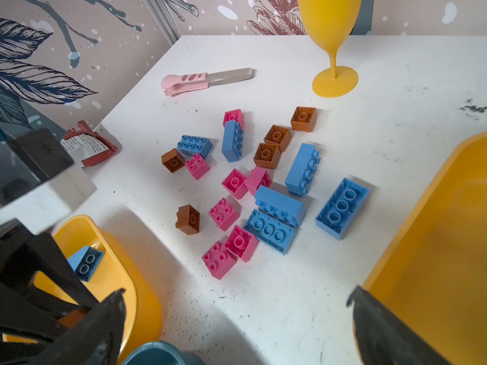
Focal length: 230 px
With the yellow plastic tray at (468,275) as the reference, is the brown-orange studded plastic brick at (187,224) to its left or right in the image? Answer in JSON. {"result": "left"}
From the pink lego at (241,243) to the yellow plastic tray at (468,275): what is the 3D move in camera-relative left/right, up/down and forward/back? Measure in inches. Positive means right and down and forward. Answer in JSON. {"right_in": 8.2, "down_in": 0.0, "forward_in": -3.6}
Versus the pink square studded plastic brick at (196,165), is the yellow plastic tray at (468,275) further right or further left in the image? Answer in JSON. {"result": "right"}
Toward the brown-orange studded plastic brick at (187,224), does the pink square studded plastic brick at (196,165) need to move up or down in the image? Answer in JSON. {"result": "down"}
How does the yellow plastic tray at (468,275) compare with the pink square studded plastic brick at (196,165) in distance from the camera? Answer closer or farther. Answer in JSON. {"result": "closer"}
